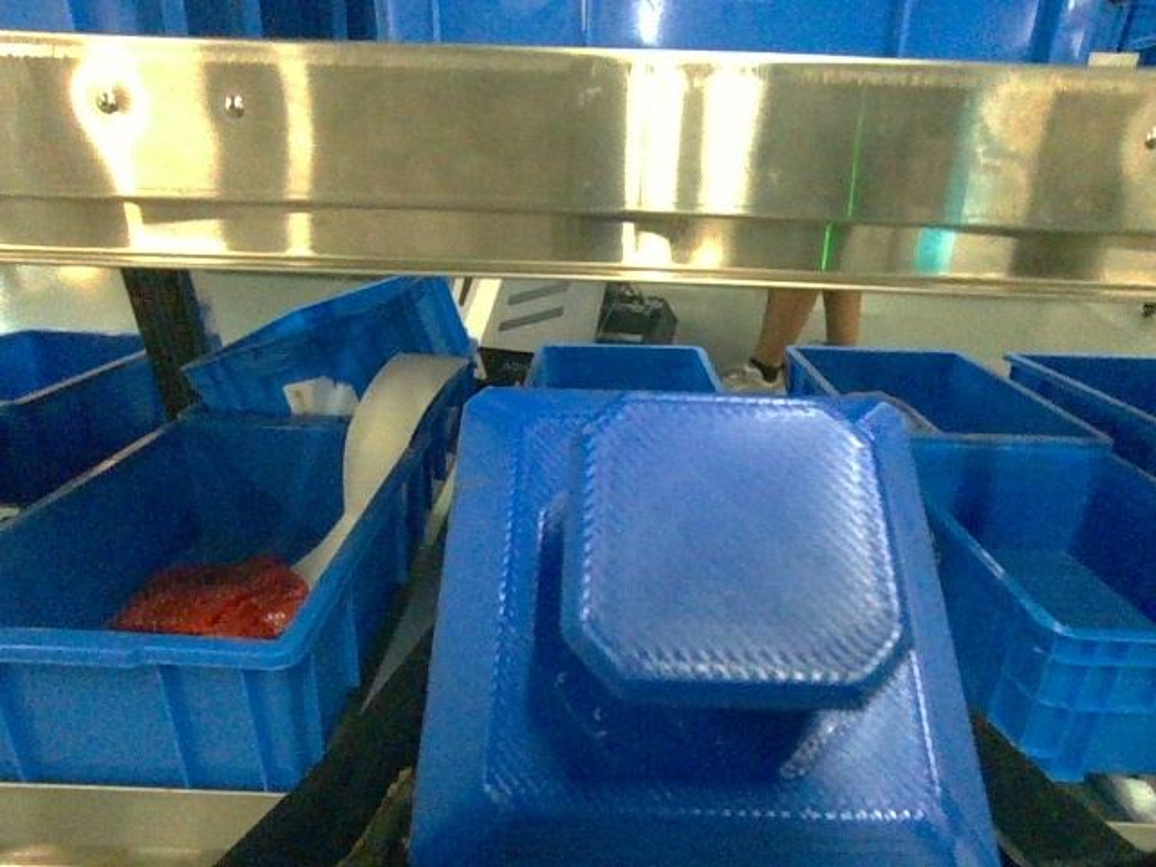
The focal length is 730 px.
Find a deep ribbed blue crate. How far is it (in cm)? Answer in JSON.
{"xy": [344, 338], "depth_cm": 99.3}
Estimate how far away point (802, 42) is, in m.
0.330
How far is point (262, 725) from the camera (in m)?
0.584
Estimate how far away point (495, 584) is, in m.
0.062
